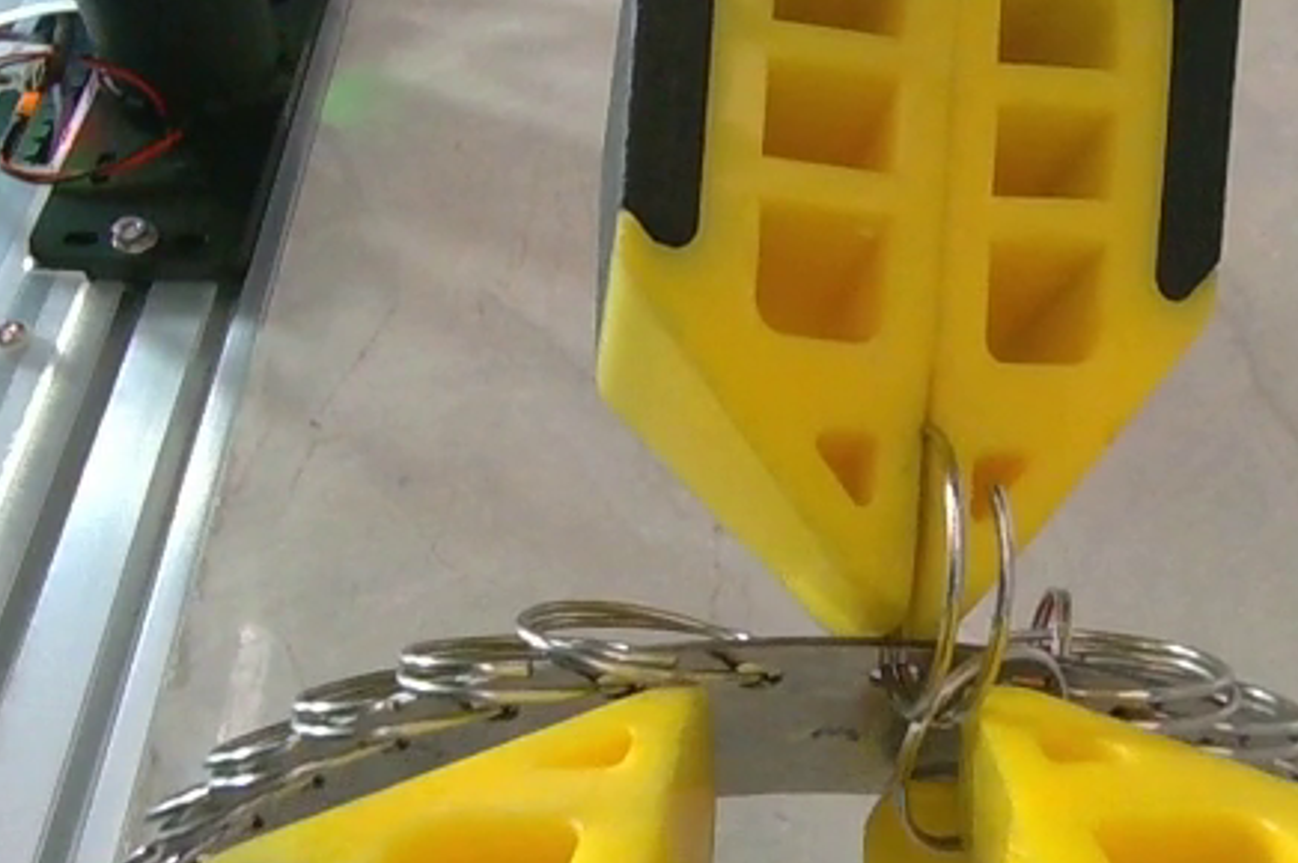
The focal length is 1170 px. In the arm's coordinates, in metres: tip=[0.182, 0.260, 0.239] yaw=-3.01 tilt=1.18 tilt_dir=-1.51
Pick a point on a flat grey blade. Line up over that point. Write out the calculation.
Flat grey blade: at (790, 709)
Spot straight below the gripper: (816, 800)
Error right in the image ≈ -0.003 m
Error up in the image ≈ 0.006 m
Image right, in the arm's axes = (cos(yaw), sin(yaw)) = (cos(-3.01), sin(-3.01)) = (-0.991, -0.131)
Image up, in the arm's axes = (-sin(yaw), cos(yaw)) = (0.131, -0.991)
Move = error right × image right + error up × image up = -0.003 × (-0.991, -0.131) + 0.006 × (0.131, -0.991) = (0.004, -0.006) m
New position = tip + move = (0.182, 0.260) + (0.004, -0.006) = (0.186, 0.254) m
Distance to move = √(0.004² + (-0.006)²) = 0.007 m
Already lined up (within 0.02 m)? 0.007 < 0.02, so yes
